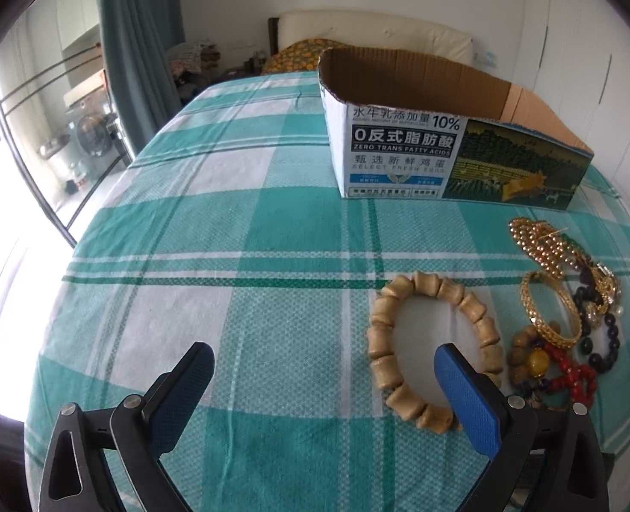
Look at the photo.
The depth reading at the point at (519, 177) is 17.7 centimeters.
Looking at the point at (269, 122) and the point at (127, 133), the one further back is the point at (127, 133).
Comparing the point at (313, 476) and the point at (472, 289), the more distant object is the point at (472, 289).
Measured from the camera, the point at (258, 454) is 9.9 centimeters away.
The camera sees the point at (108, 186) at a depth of 134.3 centimeters.
